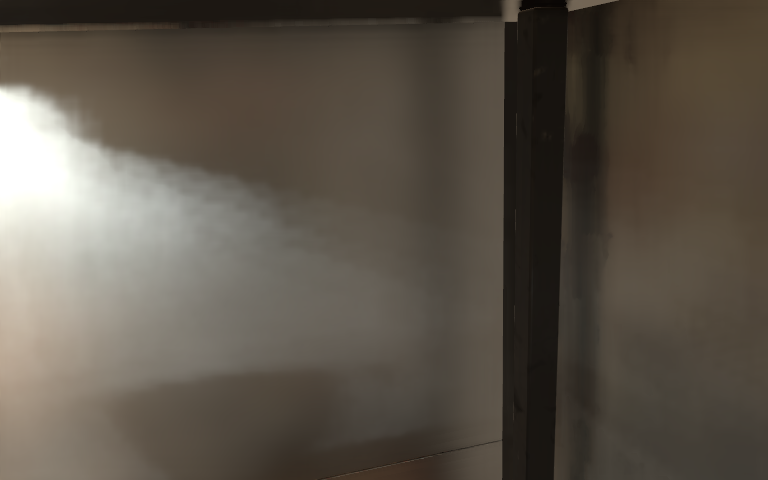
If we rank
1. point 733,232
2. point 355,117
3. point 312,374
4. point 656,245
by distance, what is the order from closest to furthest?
point 733,232 → point 656,245 → point 355,117 → point 312,374

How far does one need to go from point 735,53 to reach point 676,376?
0.748ft

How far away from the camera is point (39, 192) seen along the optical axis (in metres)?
0.512

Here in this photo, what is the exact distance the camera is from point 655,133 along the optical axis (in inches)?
17.12

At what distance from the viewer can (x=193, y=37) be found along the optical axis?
0.516 m

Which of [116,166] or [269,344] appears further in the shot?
[269,344]

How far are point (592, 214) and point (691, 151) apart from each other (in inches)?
4.92

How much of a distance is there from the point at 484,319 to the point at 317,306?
0.189 m

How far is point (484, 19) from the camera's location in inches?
20.91

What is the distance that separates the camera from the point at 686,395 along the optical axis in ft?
1.424

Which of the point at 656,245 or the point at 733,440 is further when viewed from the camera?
the point at 656,245

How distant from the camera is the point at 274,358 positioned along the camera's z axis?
0.605m

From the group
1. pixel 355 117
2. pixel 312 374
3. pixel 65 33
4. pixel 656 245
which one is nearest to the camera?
pixel 656 245

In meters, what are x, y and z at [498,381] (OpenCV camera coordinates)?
(0.131, 0.162, 0.686)

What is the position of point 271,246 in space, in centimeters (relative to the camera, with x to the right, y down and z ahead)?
(-10.9, 0.6, 57.8)

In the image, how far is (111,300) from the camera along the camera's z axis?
1.799 ft

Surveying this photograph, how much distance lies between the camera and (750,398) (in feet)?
1.245

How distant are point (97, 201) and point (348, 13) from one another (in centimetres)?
27.5

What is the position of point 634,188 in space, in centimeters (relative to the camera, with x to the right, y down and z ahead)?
(19.4, -4.0, 46.3)

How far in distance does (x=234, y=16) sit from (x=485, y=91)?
272 mm

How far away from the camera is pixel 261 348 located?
59.9cm

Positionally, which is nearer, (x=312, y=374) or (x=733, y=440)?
(x=733, y=440)

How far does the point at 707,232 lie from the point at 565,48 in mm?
175
